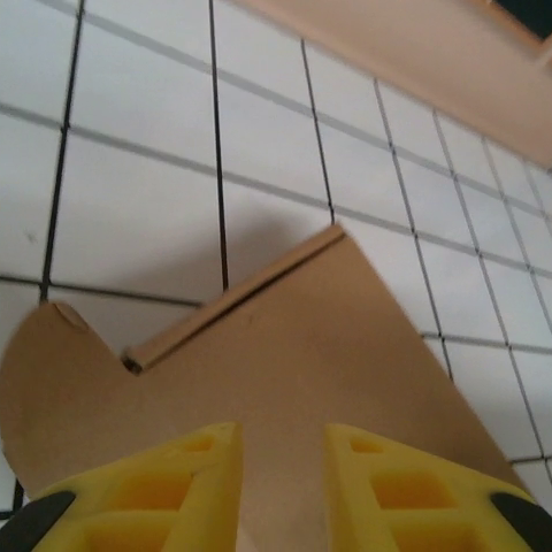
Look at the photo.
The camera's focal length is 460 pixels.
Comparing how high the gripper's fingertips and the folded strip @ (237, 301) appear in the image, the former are lower.
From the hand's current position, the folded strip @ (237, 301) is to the left.
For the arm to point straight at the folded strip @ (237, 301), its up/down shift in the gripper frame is 0.037 m down.
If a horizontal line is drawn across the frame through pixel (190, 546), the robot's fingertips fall above it.
